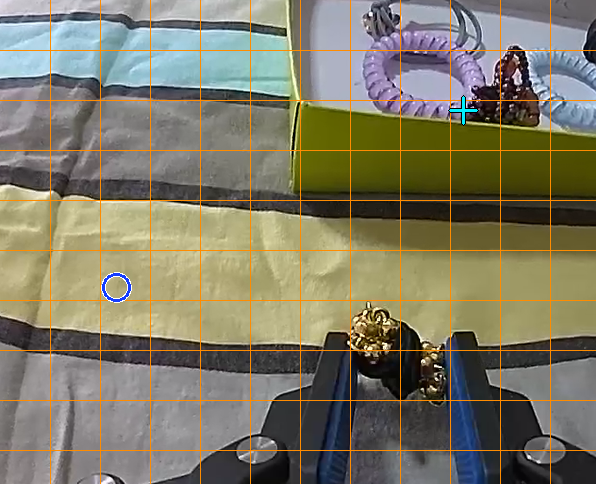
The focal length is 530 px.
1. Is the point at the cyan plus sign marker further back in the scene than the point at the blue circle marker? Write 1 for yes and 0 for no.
1
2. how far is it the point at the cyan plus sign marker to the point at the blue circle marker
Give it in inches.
It's about 5.3 inches.
